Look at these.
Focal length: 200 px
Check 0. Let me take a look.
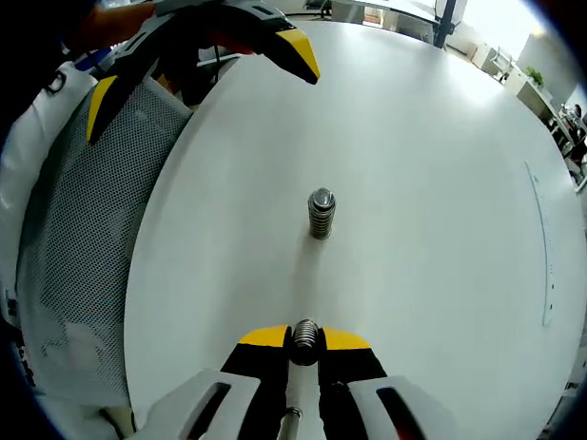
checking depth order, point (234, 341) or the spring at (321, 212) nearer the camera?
the spring at (321, 212)
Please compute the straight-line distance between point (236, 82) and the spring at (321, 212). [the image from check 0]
0.274 m
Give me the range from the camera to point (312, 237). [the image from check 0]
0.160 m
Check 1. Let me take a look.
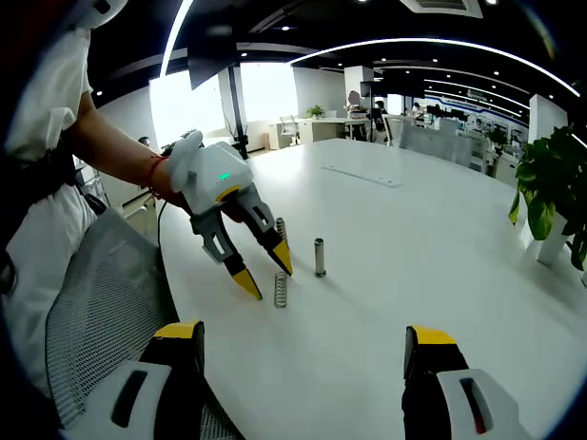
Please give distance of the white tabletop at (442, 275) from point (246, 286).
0.282 m
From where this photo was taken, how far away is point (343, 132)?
4.050 m
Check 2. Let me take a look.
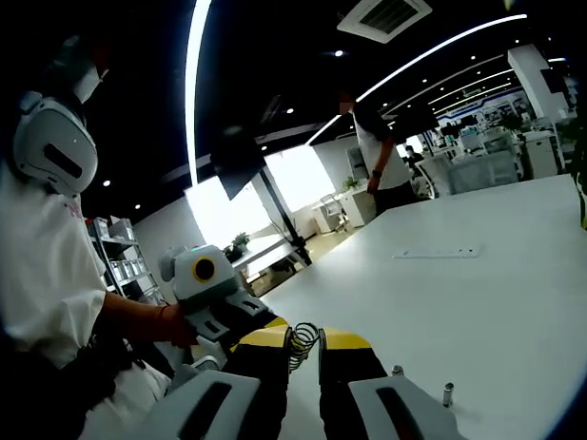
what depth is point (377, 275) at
0.558 m
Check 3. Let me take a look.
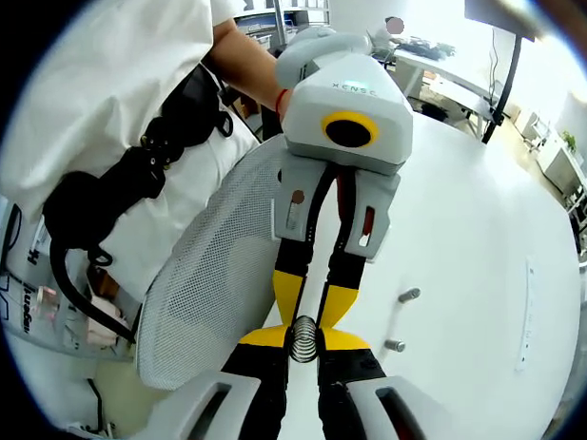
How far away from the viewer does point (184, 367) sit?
0.190 m
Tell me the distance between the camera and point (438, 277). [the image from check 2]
0.379 m
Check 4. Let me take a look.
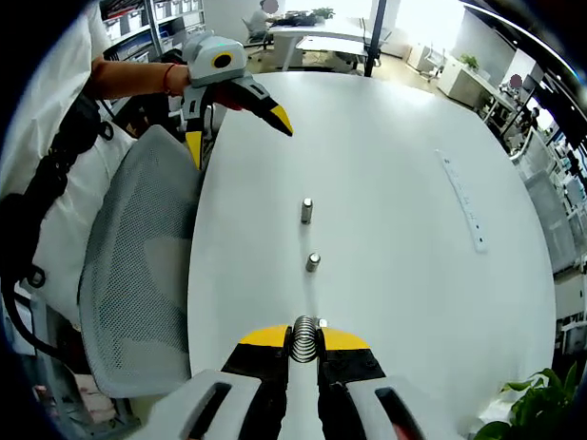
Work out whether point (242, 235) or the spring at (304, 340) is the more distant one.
point (242, 235)
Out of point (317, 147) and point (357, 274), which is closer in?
point (357, 274)
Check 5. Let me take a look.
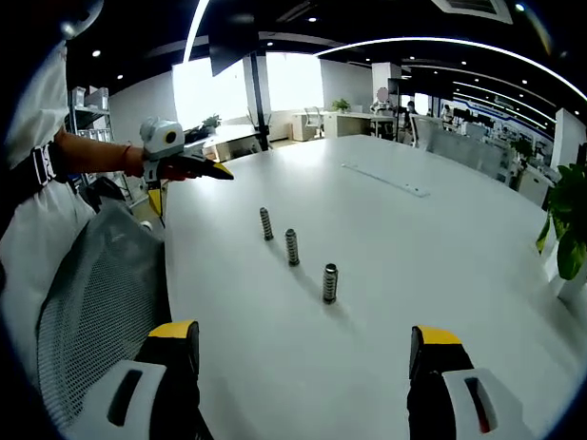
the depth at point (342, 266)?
0.277 m
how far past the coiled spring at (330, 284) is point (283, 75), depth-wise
3.736 m
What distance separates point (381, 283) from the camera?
0.242 m
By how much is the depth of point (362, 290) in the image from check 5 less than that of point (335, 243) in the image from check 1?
0.094 m
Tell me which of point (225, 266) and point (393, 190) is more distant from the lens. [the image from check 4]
point (393, 190)
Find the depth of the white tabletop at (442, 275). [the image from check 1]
0.234 m
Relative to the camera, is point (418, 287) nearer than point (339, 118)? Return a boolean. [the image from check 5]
true
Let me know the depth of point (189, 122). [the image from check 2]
2.054 m
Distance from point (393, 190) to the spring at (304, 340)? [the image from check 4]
0.355 m
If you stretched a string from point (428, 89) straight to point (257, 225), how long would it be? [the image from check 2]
6.026 m
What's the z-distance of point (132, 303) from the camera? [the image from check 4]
0.202 m
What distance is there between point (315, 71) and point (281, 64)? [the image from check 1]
1.112 m
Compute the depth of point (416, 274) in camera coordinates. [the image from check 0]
0.141 m
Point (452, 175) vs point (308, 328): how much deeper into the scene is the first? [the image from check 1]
0.404 m
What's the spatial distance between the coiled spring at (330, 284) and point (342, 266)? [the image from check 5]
0.072 m
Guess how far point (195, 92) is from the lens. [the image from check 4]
0.210 m
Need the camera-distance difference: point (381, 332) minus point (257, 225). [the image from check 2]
-4.234 m
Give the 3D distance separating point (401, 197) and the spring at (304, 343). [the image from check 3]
0.379 m
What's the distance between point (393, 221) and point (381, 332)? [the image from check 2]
0.745 m
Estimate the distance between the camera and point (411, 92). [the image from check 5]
2.511 m
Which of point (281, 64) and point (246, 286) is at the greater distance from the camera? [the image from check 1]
point (281, 64)
